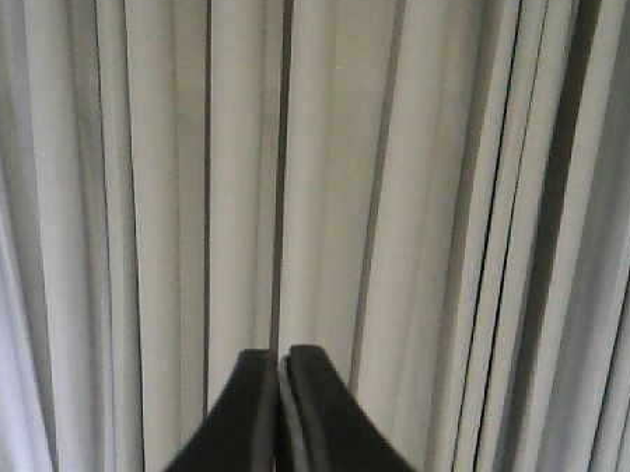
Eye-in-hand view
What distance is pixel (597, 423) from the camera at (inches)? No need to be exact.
~47 inches
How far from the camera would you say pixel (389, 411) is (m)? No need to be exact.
~1.17 meters
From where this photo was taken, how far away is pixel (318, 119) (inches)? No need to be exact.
~38 inches
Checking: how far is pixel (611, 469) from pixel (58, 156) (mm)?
~1036 millimeters
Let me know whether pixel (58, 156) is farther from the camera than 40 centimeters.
Yes
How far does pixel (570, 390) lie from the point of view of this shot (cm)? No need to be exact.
~119 centimeters
